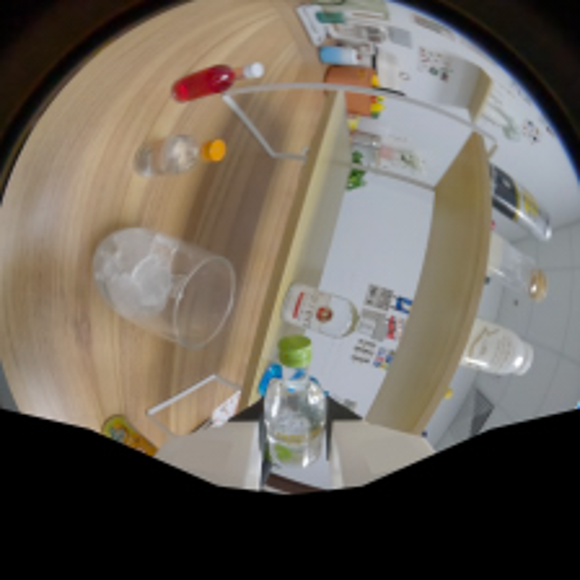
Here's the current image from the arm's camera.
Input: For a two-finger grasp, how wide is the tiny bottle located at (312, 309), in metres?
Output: 0.032 m
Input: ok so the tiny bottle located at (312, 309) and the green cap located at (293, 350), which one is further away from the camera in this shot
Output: The tiny bottle
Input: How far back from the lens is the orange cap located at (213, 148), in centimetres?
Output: 13.7 cm
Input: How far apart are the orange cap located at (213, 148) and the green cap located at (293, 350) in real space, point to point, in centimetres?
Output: 15.0 cm
